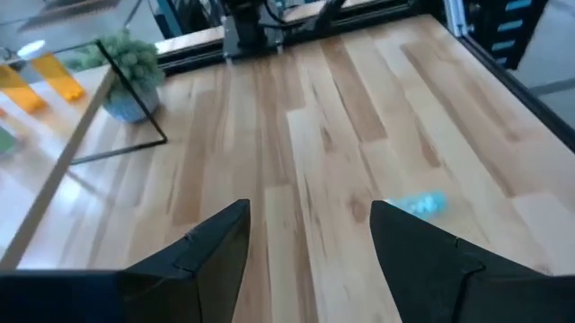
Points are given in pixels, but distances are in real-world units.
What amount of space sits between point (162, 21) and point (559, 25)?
255.3cm

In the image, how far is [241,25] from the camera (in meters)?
0.574

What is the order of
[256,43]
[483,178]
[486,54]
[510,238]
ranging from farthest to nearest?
[256,43], [486,54], [483,178], [510,238]

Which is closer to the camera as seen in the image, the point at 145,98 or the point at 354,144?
the point at 354,144

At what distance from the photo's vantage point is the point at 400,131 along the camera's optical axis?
399mm

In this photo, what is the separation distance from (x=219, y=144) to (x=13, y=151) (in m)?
0.237

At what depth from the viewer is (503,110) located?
385 millimetres

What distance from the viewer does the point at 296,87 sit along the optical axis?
0.511 meters

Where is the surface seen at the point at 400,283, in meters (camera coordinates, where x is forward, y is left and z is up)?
(0.085, -0.033, -0.035)

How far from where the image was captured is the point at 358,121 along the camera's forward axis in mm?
426

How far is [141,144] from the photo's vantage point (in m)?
0.492

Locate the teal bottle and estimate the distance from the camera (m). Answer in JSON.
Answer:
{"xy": [420, 205], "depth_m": 0.306}

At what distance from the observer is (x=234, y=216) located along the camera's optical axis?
0.286 feet

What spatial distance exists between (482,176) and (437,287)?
1.053ft

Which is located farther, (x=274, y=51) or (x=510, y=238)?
(x=274, y=51)

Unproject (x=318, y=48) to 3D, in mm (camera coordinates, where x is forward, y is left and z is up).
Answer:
(579, -58, 230)

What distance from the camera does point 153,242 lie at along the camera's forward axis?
360 mm
